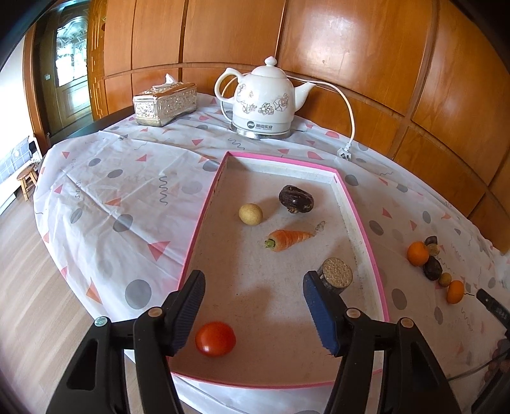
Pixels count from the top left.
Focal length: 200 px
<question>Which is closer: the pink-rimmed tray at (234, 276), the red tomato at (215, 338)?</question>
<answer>The nearer one is the red tomato.</answer>
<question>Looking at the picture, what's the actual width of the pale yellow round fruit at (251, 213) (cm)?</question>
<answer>2.8 cm, roughly.</answer>
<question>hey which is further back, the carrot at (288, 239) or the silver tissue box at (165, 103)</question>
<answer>The silver tissue box sits farther back.</answer>
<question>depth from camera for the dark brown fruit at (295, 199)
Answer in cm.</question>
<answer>The dark brown fruit at (295, 199) sits about 22.9 cm away.</answer>
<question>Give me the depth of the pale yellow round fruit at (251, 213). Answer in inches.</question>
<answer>Roughly 8.5 in.</answer>
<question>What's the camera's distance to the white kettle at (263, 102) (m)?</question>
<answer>Roughly 0.353 m.</answer>
